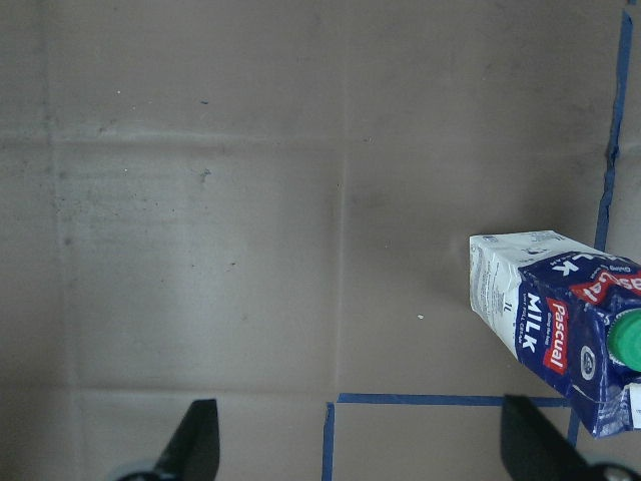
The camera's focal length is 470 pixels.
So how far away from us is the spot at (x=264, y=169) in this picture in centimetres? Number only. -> 40.2
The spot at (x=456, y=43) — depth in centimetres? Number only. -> 38.2
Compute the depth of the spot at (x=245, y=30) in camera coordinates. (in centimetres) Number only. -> 38.0
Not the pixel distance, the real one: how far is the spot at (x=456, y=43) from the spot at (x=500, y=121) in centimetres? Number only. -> 7.4
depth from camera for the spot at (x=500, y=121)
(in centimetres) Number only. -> 39.4
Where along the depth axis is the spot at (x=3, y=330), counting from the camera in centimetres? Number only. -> 42.9
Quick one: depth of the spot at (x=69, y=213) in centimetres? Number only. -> 40.9
